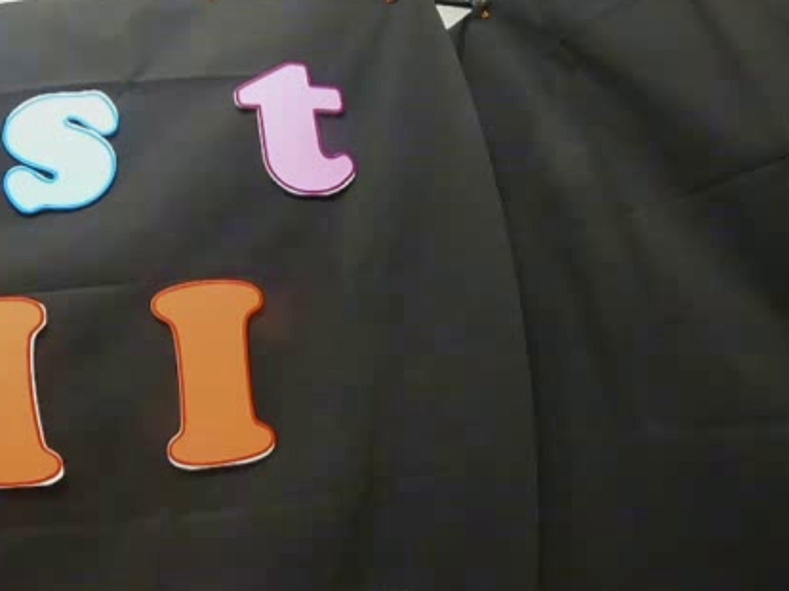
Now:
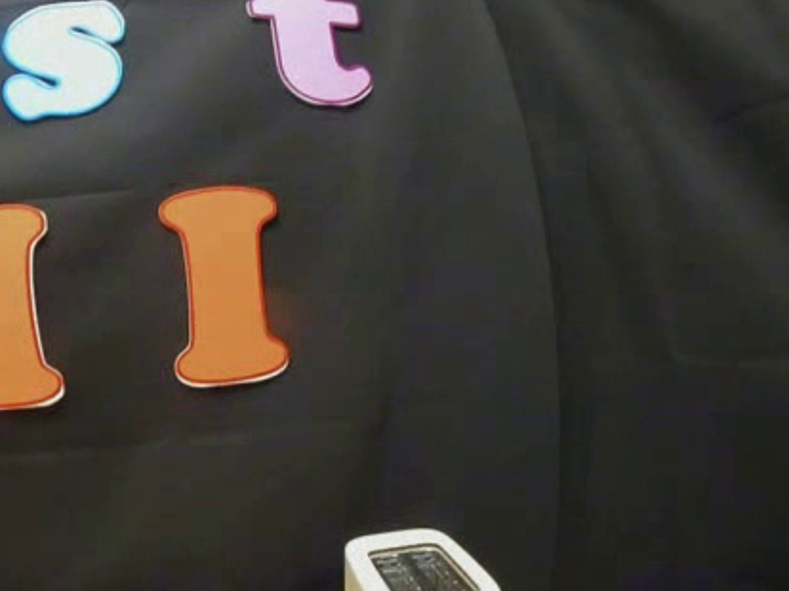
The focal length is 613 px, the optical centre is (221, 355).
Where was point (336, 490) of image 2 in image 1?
[322, 562]
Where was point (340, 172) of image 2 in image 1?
[323, 261]
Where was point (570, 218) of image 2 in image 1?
[547, 294]
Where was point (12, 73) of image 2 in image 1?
[12, 165]
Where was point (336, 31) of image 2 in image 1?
[320, 118]
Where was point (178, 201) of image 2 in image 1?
[169, 294]
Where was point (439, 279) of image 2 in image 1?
[418, 360]
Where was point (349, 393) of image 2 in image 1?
[333, 471]
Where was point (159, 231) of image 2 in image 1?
[151, 324]
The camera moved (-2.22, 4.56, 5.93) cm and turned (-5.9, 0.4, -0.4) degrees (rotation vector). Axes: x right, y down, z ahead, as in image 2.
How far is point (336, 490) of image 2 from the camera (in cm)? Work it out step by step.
In image 1: (322, 562)
Lens distortion: too large to triangulate
Estimated depth: about 87.2 cm
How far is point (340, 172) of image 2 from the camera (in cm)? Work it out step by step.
In image 1: (323, 261)
Lens distortion: too large to triangulate
Estimated depth: about 85.8 cm
